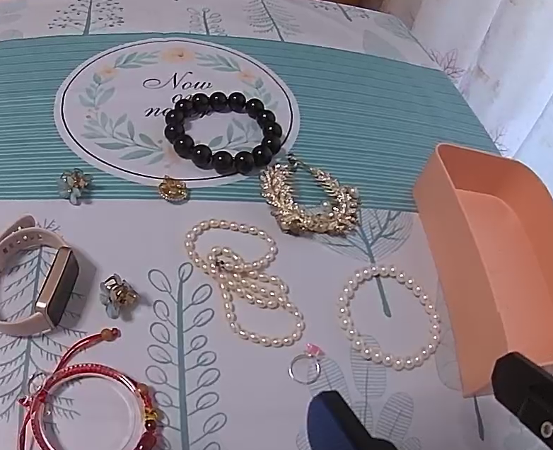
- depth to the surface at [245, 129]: 13.4 inches
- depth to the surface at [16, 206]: 9.8 inches
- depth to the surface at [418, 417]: 9.1 inches
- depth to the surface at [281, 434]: 8.2 inches
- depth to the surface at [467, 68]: 25.7 inches
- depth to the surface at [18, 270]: 8.8 inches
